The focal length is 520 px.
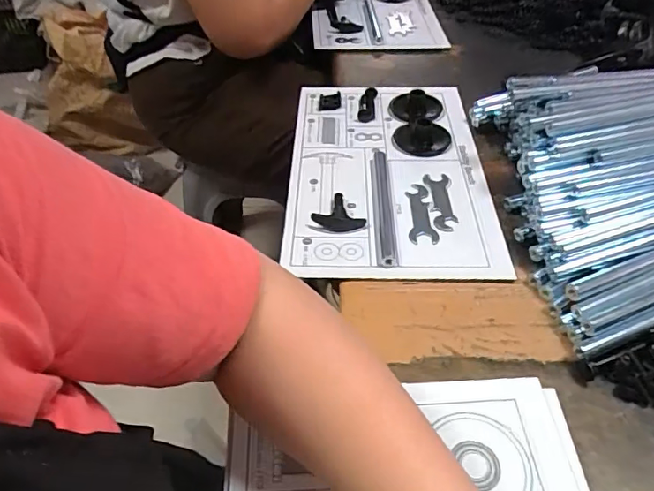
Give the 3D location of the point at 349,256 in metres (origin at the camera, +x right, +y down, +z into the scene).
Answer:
(0.023, 0.011, 0.513)

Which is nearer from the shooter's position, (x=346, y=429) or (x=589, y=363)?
(x=346, y=429)

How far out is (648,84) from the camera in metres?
0.559

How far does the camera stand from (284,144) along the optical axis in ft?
2.827

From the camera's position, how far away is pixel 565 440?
0.355 metres

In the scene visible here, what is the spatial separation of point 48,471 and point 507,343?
0.363 meters

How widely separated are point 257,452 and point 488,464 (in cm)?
15.5

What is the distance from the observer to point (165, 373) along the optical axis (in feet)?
0.903

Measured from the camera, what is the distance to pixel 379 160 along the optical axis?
624 mm

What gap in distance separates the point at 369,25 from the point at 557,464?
0.810 meters

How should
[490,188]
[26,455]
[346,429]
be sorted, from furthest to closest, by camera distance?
[490,188], [346,429], [26,455]

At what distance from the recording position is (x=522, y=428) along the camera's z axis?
36.2 cm

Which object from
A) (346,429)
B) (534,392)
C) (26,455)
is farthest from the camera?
(534,392)

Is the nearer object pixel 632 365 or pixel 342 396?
pixel 342 396

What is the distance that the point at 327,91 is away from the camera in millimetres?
751

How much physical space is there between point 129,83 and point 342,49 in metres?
0.423

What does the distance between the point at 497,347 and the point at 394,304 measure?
96mm

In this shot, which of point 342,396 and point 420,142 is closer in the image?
point 342,396

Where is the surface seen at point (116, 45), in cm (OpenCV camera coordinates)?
(-38.6, -36.8, 95.5)

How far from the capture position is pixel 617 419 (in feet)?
1.299

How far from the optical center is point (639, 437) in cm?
38.6

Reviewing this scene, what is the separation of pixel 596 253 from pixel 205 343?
36.8 centimetres

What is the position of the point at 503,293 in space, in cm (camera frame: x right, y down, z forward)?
(16.6, 4.5, 48.4)
